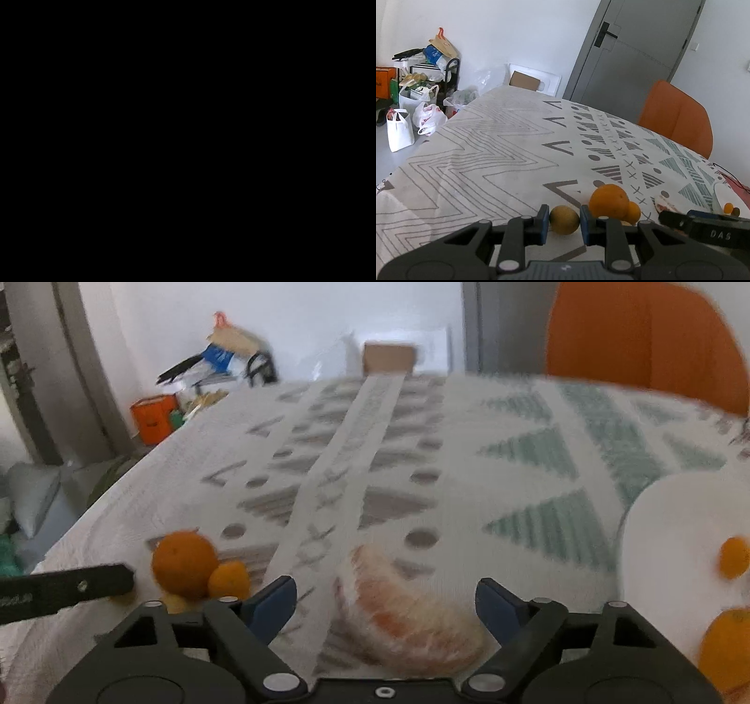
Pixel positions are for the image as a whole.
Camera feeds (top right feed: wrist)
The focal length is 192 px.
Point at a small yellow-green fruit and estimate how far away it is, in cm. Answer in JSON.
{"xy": [564, 219], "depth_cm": 13.2}
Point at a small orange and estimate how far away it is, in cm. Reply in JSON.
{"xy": [633, 212], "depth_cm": 19.8}
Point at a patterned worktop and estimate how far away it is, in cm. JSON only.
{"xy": [485, 157], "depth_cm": 20.8}
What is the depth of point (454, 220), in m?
0.137
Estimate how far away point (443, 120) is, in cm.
111.4
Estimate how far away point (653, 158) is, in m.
0.362
